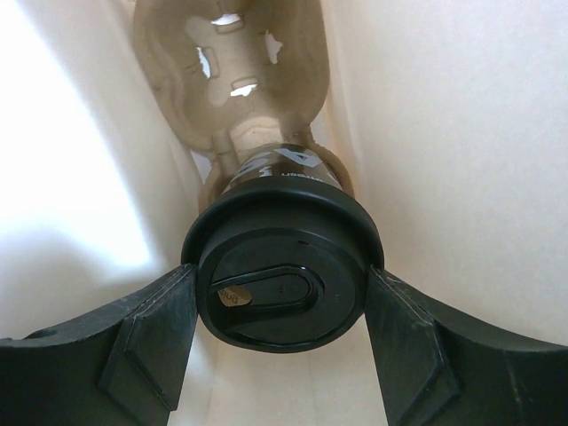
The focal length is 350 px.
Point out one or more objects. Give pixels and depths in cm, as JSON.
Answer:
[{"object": "takeout coffee", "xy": [283, 270], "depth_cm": 13.3}]

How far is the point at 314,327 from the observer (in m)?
0.148

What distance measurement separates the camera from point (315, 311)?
143 mm

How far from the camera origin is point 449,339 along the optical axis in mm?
73

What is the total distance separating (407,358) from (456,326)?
22 mm

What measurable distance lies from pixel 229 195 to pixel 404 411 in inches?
3.55

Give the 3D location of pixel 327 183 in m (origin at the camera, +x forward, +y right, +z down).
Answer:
(0.136, 0.017, -0.011)

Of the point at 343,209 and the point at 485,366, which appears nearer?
the point at 485,366

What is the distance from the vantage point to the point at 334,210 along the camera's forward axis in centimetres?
13.1

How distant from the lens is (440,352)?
2.96 inches

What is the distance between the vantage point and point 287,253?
0.130 meters

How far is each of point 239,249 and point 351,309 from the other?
0.052 metres

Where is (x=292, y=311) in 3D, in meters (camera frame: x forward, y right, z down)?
(0.146, 0.004, 0.041)

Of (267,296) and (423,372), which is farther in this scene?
(267,296)

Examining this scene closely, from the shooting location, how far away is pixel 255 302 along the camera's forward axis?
146 millimetres

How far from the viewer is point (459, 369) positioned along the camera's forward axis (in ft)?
0.228

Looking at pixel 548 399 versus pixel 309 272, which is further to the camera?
pixel 309 272

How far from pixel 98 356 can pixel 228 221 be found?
67 mm
